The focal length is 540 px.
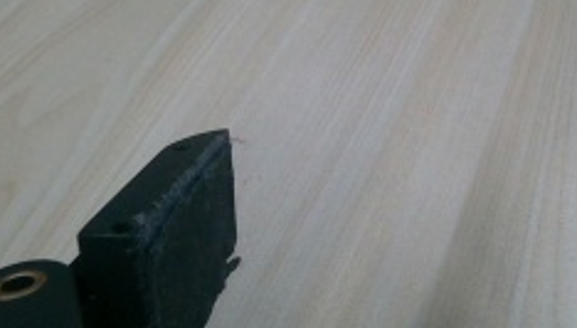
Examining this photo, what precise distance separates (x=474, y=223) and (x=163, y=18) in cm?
13.7

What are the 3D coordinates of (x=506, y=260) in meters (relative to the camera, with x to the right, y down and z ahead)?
(0.061, 0.027, 0.144)

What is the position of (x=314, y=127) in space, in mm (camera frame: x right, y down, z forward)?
(9, -12, 175)

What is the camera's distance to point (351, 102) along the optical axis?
0.585 ft

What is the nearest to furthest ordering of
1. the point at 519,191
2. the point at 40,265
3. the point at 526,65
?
the point at 40,265 → the point at 519,191 → the point at 526,65

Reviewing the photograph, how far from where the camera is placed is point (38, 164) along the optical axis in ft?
0.596

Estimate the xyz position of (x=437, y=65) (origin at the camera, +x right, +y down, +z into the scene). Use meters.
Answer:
(0.053, -0.035, 0.182)

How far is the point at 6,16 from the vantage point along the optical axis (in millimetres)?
219

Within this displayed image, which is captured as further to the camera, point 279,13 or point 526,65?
point 279,13

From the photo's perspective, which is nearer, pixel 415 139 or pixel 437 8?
pixel 415 139

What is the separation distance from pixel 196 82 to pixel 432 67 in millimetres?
82

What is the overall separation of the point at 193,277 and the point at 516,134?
121mm

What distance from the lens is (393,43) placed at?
189mm

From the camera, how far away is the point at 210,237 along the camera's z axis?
0.291ft

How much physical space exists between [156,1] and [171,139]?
67 mm

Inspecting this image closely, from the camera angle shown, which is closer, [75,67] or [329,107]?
[329,107]

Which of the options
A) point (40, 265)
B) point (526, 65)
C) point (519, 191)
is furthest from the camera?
point (526, 65)

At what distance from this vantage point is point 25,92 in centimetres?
19.8

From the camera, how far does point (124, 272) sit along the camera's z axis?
70 mm

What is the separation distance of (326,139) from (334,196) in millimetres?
20

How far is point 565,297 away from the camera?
136 millimetres

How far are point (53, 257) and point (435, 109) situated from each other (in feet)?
0.401

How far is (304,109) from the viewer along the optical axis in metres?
0.179
